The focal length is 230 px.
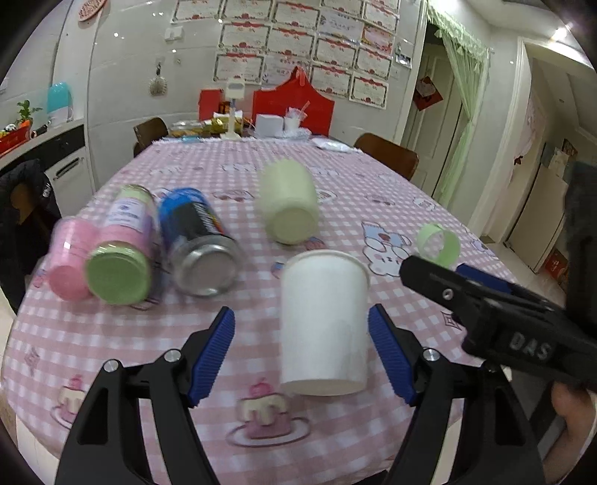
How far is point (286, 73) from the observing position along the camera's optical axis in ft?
3.349

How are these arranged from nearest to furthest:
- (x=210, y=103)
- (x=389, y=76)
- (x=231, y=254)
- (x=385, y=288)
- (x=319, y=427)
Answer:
(x=319, y=427) < (x=231, y=254) < (x=385, y=288) < (x=210, y=103) < (x=389, y=76)

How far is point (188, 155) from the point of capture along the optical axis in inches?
20.84

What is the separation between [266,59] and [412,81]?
3.389 ft

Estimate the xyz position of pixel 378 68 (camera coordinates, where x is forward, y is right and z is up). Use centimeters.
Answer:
(108.5, 50.6, 118.2)

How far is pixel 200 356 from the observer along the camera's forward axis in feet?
0.244

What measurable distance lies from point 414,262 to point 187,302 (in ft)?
0.609

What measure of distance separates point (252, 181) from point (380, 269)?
29.5 centimetres

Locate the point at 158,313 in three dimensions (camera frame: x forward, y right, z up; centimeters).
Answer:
(17.0, -12.5, -5.7)

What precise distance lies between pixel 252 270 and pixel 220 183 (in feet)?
0.797

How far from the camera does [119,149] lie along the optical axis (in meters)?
0.966

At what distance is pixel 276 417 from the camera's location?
0.409ft

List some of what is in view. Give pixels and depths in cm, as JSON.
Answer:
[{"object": "white paper cup", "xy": [324, 324], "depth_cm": 13.1}, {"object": "green lid", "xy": [121, 254], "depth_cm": 13.9}, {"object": "blue-and-black can", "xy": [200, 248], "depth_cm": 16.2}, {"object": "pale green cylinder", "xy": [289, 203], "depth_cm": 24.1}, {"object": "pink checked tablecloth", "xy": [336, 179], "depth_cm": 52.2}]

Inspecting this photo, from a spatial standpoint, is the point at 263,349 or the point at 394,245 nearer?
the point at 263,349

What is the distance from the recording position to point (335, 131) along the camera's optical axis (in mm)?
1326

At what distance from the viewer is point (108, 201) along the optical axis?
297mm

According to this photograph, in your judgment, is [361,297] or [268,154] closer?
[361,297]

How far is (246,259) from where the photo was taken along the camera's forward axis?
24.9 centimetres
